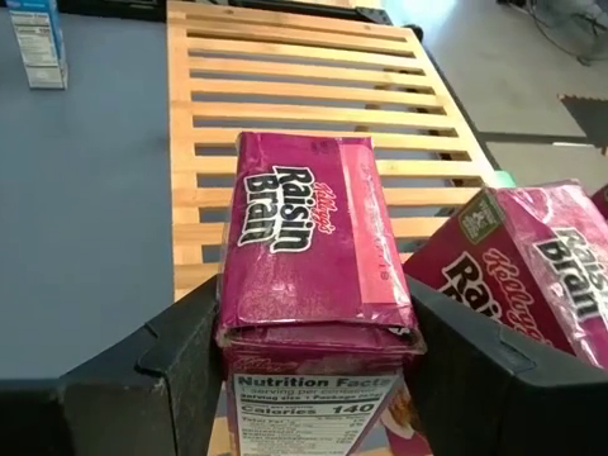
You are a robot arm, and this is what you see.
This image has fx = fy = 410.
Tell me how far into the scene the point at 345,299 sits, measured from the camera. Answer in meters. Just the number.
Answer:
0.088
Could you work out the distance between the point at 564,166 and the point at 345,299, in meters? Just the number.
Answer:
2.534
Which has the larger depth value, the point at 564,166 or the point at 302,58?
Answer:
point at 564,166
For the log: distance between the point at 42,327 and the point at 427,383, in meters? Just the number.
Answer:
0.363
